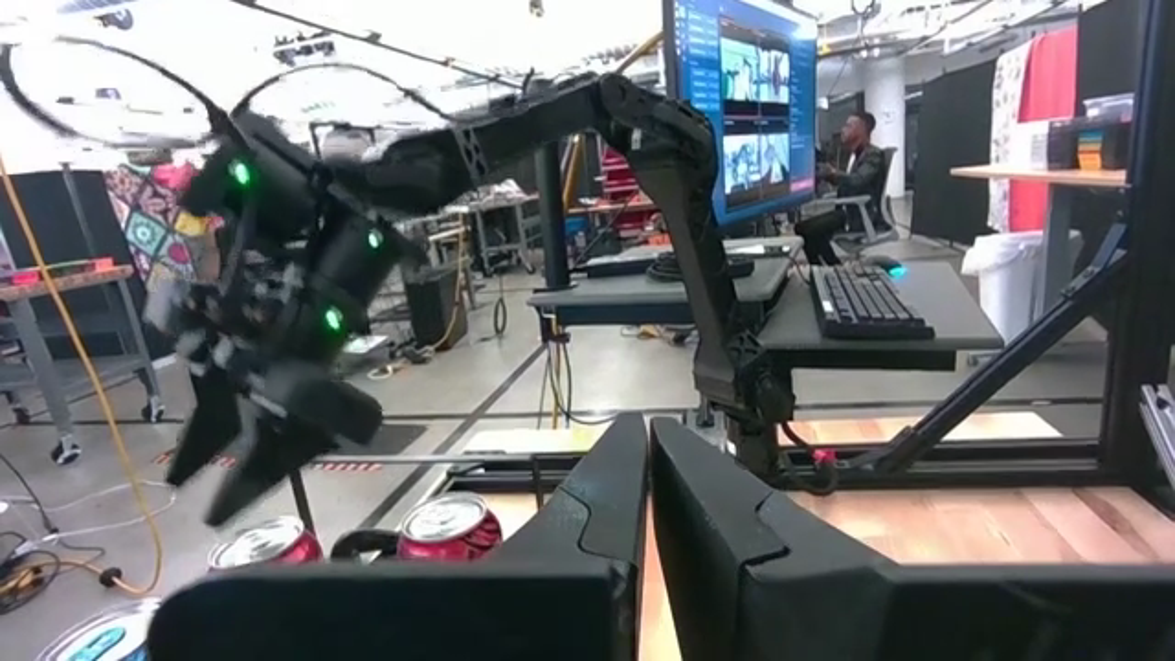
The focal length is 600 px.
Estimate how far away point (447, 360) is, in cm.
418.5
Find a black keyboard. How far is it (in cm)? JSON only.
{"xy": [863, 311], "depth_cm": 95.3}
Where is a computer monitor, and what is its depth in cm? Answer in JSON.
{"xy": [740, 43], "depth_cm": 102.5}
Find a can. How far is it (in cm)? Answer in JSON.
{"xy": [450, 531], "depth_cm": 35.7}
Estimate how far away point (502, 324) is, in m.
4.882
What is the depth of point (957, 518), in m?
0.567
